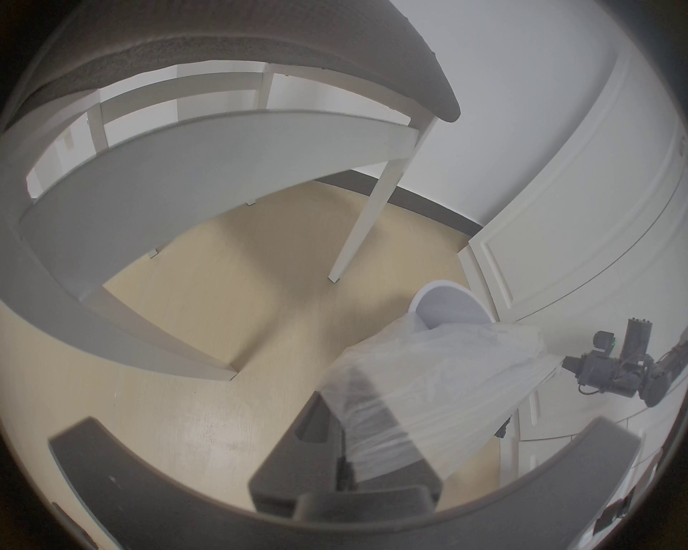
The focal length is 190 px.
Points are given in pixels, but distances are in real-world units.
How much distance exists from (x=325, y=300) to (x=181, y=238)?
427mm

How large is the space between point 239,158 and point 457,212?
104.0cm

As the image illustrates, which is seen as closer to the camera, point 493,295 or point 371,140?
point 371,140

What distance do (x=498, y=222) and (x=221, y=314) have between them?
94.8 cm

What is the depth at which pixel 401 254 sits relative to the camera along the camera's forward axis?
64.8 cm

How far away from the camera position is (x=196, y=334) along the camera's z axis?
0.309m

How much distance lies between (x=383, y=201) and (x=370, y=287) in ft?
0.922

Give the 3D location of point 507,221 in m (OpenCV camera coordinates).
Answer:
(0.622, -0.205, 0.542)

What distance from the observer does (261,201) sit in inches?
21.98

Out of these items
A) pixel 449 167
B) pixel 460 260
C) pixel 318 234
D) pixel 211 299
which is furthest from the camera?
pixel 460 260

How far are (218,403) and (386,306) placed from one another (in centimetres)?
45.9

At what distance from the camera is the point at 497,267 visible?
0.573m

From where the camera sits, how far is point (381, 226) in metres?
0.696

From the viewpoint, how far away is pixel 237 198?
0.069 m

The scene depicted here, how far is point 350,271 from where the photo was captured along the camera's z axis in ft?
1.731

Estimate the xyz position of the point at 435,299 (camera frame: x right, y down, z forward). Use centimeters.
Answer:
(16.1, 4.3, 30.2)

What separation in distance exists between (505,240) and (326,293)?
678mm

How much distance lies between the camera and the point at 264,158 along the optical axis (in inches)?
2.62

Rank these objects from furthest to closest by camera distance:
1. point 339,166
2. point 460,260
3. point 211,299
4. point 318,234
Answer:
point 460,260 → point 318,234 → point 211,299 → point 339,166

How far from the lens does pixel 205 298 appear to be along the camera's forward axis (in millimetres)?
352

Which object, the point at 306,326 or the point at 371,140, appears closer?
the point at 371,140

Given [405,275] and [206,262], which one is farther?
[405,275]

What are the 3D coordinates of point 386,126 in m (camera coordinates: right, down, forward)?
(0.035, -0.120, 0.124)
